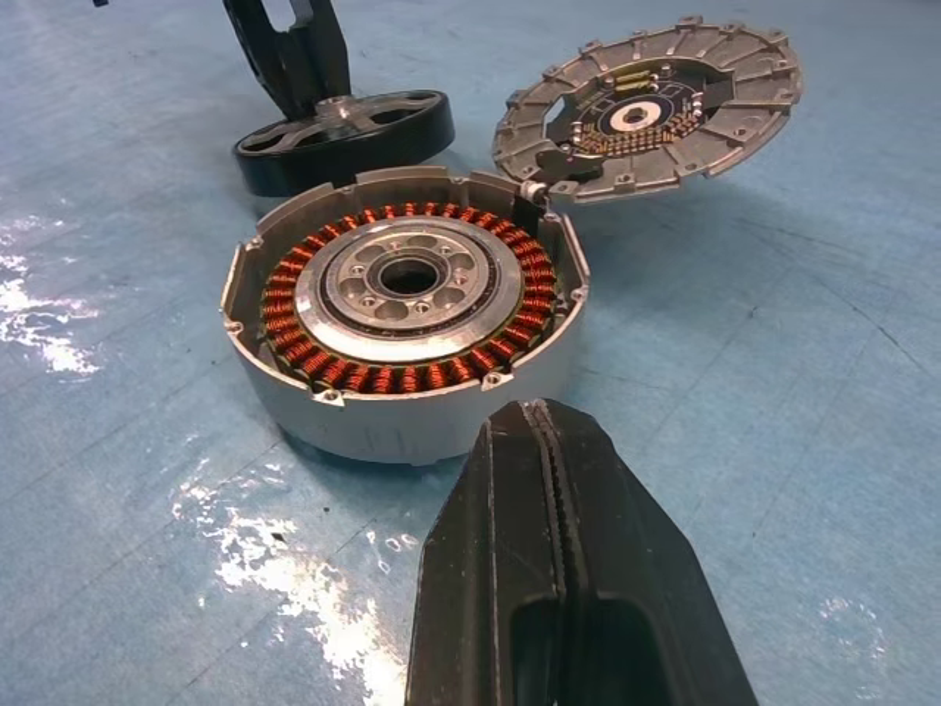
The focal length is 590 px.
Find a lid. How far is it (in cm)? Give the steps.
Location: (649, 111)
Opposite edges: (493, 152), (798, 70)
Size in pixels = √((798 - 493)² + (152 - 70)²) = 316 px
True size ≈ 9.3 cm
Distance from the camera = focal length × true size / size in pixels = 590 × 9.3 / 316 = 17.4 cm
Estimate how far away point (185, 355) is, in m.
0.182
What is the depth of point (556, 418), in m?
0.088
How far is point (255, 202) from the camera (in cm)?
23.8
